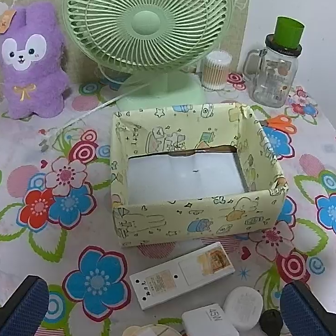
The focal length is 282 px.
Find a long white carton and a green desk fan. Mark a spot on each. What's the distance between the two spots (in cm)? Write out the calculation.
Long white carton: at (181, 276), depth ≈ 32.4 cm
Green desk fan: at (147, 20), depth ≈ 28.7 cm
Gap in the image plane ≈ 30.6 cm
Depth gap = 32.4 - 28.7 = 3.7 cm
Total distance = √(gap in the image plane² + depth gap²) = √(30.6² + 3.7²) = 30.8 cm
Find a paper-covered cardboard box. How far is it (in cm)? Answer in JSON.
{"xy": [192, 215], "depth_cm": 30.3}
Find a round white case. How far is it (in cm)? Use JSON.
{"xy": [245, 307], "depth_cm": 30.1}
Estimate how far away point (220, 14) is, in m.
0.30
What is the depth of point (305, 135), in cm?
49.4
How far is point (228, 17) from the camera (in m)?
0.31
